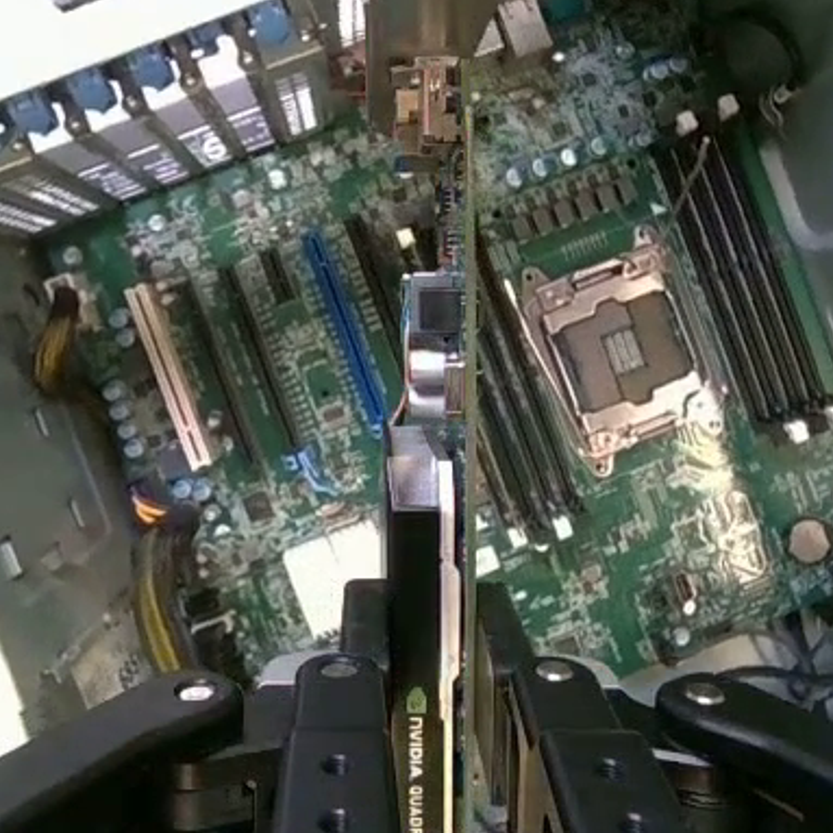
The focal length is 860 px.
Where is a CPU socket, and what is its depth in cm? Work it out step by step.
Pixel: (605, 329)
Opposite edges: (587, 268), (644, 437)
Span in the image = √((644 - 587)² + (437 - 268)²) = 178 px
Physical span ≈ 8.1 cm
Distance = focal length · physical span / span in the image = 860 · 8.1 / 178 = 39.1 cm
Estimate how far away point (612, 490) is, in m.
0.40
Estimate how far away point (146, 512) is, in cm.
36.4
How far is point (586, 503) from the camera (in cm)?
39.6
